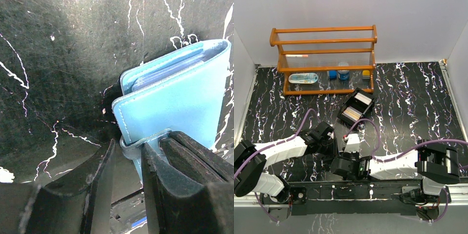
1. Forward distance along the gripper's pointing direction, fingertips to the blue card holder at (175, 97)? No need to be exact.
10 millimeters
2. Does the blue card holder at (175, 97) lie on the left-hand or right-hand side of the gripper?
right
